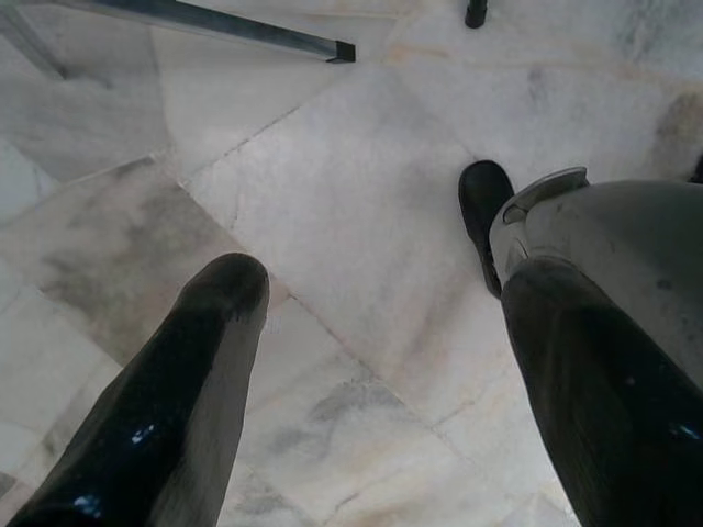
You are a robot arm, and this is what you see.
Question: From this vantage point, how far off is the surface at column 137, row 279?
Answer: 26 inches

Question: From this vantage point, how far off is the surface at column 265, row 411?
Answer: 27 inches

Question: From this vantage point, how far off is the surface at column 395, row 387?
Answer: 26 inches

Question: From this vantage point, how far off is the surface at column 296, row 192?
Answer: 24 inches

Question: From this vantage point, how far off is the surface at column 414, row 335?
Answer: 25 inches

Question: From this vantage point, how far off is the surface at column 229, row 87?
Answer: 23 inches

